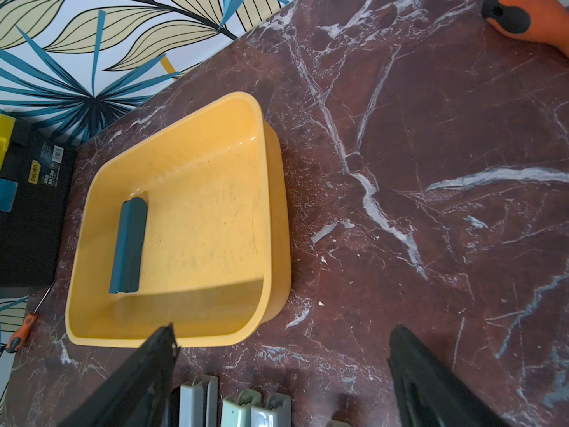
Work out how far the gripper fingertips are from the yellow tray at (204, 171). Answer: 0.339 m
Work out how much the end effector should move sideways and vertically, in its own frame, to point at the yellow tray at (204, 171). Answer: left by 0.119 m / down by 0.069 m
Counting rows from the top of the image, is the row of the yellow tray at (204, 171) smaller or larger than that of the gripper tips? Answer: smaller
